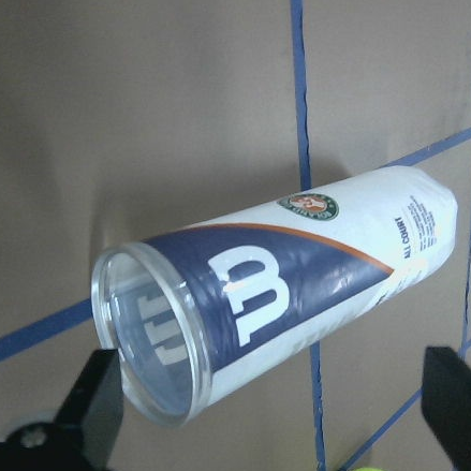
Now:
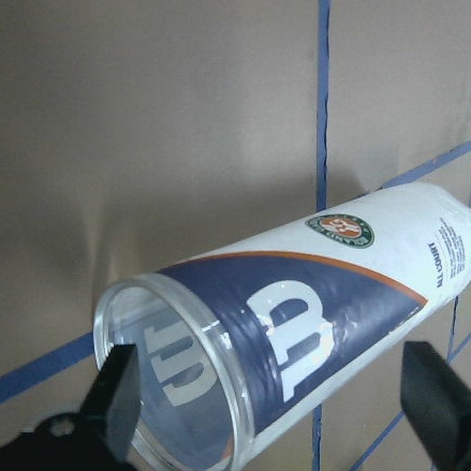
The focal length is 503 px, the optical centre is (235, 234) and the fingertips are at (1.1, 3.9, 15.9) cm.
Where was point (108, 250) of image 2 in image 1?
[102, 226]
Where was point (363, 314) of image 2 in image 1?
[321, 277]
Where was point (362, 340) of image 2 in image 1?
[320, 299]
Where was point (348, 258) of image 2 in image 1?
[309, 228]
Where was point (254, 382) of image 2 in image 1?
[211, 328]
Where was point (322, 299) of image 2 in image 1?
[279, 262]
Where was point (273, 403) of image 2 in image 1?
[228, 347]
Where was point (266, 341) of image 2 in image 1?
[223, 294]
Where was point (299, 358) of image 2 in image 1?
[255, 310]
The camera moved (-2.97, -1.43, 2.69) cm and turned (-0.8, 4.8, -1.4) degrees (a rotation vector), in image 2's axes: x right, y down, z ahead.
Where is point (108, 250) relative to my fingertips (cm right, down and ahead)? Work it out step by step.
Match in image 1: (102, 226)
Lens distortion: small
Corrected for the turn = (102, 226) rotated by (0.8, -4.8, 1.4) degrees = (56, 215)
Shift in x = 56 - 108 = -52 px
Pixels from centre = 56 - 235 = -179 px
Depth = (focal length * move right - pixels from centre * move ahead) / shift = (503 * (-2.97) - (-179) * 2.69) / (-52) = (-1493.91 - (-481.51)) / (-52) = -1012.4 / (-52) = 19.5 cm
Right of the camera = (x - centre x) * depth / focal length = (108 - 235) * 19.5 / 503 = -4.9 cm
Down from the camera = (y - centre y) * depth / focal length = (250 - 234) * 19.5 / 503 = 0.6 cm
From the fingertips = (right, down, depth) - fingertips = (-4.9, 0.6, 19.5) - (1.1, 3.9, 15.9) = (-6.0, -3.3, 3.6) cm
Between the fingers? no
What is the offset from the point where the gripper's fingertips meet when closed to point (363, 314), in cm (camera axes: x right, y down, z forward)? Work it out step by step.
Match in image 1: (321, 277)
Lens distortion: small
Corrected for the turn = (321, 277) rotated by (0.8, -4.8, 1.4) degrees = (277, 271)
Shift in x = 277 - 363 = -86 px
Pixels from centre = 277 - 235 = 42 px
Depth = (focal length * move right - pixels from centre * move ahead) / shift = (503 * (-2.97) - 42 * 2.69) / (-86) = (-1493.91 - 112.98) / (-86) = -1606.89 / (-86) = 18.7 cm
Right of the camera = (x - centre x) * depth / focal length = (363 - 235) * 18.7 / 503 = 4.8 cm
Down from the camera = (y - centre y) * depth / focal length = (314 - 234) * 18.7 / 503 = 3.0 cm
From the fingertips = (right, down, depth) - fingertips = (4.8, 3.0, 18.7) - (1.1, 3.9, 15.9) = (3.7, -0.9, 2.8) cm
Between the fingers? no
